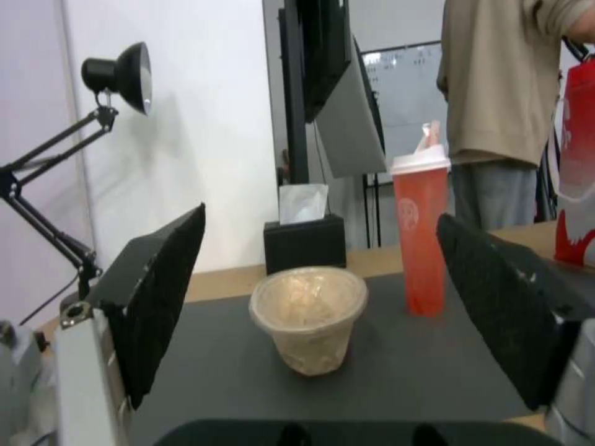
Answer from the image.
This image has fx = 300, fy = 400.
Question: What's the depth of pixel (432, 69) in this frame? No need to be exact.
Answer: About 261 centimeters

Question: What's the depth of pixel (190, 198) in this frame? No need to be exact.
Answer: About 86 centimeters

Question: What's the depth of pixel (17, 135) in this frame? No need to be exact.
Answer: About 80 centimeters

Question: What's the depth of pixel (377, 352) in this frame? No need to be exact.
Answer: About 39 centimeters

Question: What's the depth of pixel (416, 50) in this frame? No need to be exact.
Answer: About 258 centimeters

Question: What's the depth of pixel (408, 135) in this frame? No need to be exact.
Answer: About 267 centimeters

